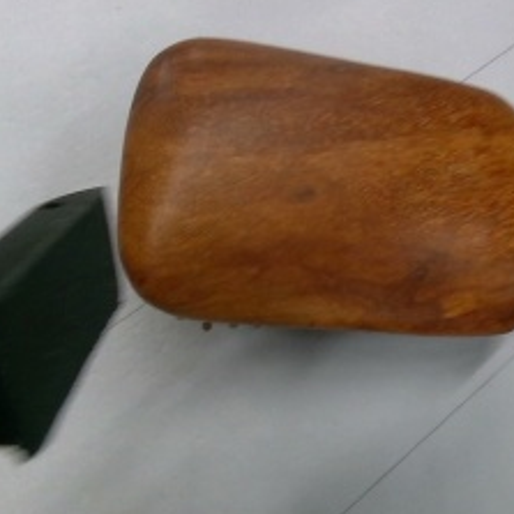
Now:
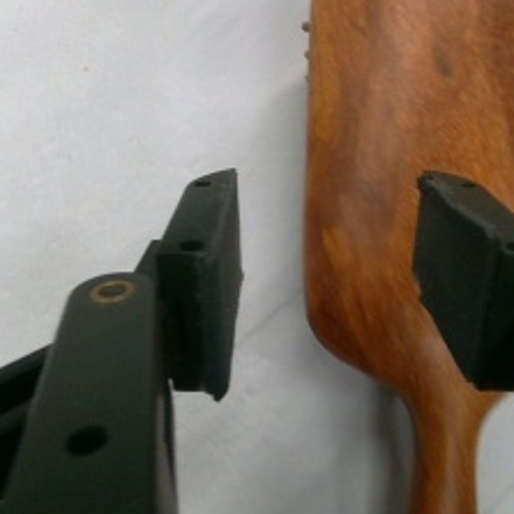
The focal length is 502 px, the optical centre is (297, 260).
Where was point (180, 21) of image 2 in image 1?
out of view
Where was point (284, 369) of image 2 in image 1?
hidden
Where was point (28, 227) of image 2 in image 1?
[58, 130]
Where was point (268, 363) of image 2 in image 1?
hidden
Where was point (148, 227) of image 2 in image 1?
hidden
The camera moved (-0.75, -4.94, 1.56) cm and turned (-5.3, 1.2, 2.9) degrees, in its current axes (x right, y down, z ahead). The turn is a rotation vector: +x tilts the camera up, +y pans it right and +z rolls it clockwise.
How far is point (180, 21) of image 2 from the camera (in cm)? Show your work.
Match in image 1: out of view, so can't triangulate
Depth by eye ≈ 17.8 cm
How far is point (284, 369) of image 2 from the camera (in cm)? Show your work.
Match in image 1: hidden, so can't triangulate
Depth by eye ≈ 16.2 cm
